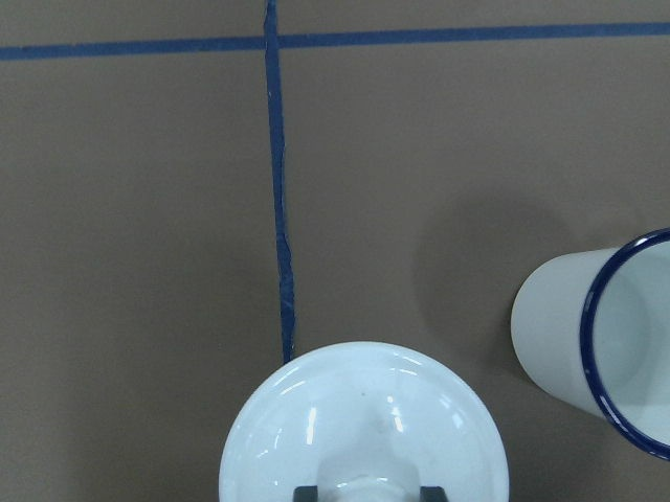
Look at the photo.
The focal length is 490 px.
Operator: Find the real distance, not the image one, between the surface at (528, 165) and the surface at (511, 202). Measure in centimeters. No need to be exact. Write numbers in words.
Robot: Three centimetres.
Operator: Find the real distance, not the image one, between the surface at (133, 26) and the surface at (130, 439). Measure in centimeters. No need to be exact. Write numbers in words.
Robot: Twenty-seven centimetres.
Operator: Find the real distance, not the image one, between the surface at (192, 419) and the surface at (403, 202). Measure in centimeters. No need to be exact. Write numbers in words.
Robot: Twenty centimetres.
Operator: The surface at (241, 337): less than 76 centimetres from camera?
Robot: Yep.
